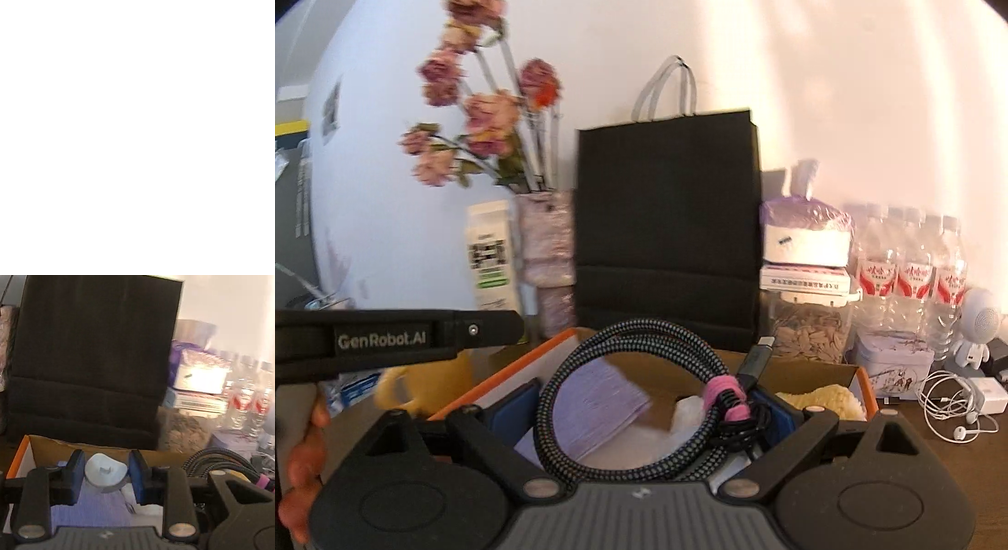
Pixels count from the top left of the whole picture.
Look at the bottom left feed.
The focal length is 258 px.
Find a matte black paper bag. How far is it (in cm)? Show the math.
Pixel: (96, 356)
Opposite edges: (18, 322), (169, 346)
Size in pixels = √((169 - 18)² + (346 - 322)²) = 153 px
Physical size ≈ 24.7 cm
Depth = focal length · physical size / size in pixels = 258 · 24.7 / 153 = 41.7 cm
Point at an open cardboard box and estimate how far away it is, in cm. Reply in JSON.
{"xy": [27, 449], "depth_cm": 31.9}
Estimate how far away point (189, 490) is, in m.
0.08
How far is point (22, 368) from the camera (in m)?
0.41
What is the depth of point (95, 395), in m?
0.43
